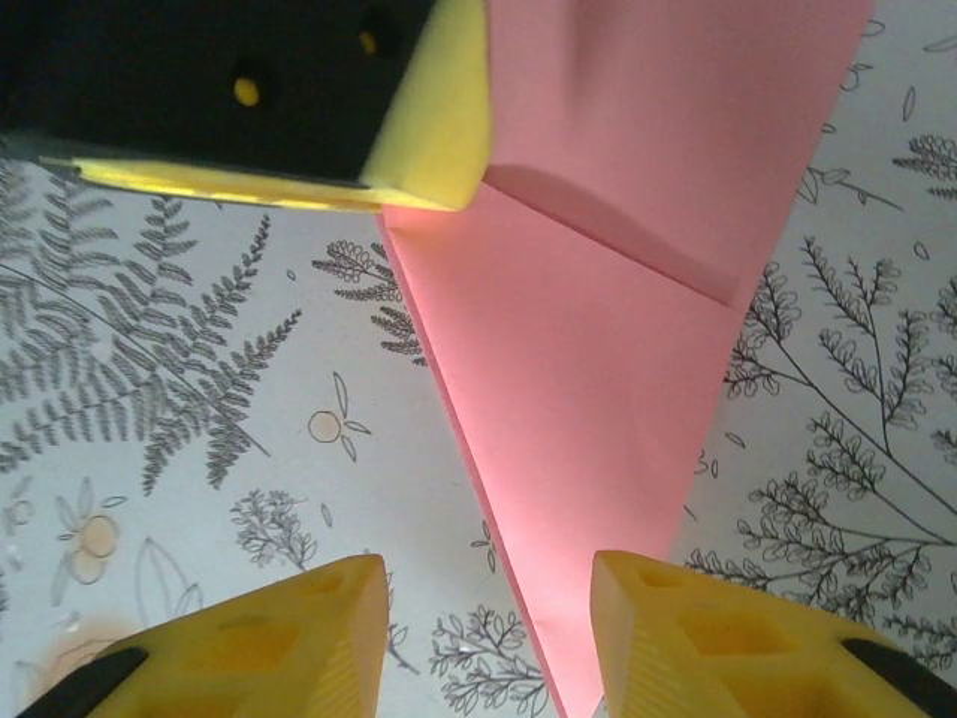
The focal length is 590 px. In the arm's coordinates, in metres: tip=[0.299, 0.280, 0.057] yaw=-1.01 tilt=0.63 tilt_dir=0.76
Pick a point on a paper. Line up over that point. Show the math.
Paper: at (660, 123)
Where the gripper would land: (514, 545)
Error right in the image ≈ 0.039 m
Error up in the image ≈ 0.101 m
Image right, in the arm's axes = (cos(yaw), sin(yaw)) = (cos(-1.01), sin(-1.01)) = (0.532, -0.847)
Image up, in the arm's axes = (-sin(yaw), cos(yaw)) = (0.847, 0.532)
Move = error right · image right + error up · image up = 0.039 · (0.532, -0.847) + 0.101 · (0.847, 0.532) = (0.106, 0.021) m
Goal = tip + move = (0.299, 0.280) + (0.106, 0.021) = (0.405, 0.301) m
Distance to move = √(0.106² + 0.021²) = 0.108 m
Lined up to begin with (within 0.02 m)? 0.108 ≥ 0.02, so no
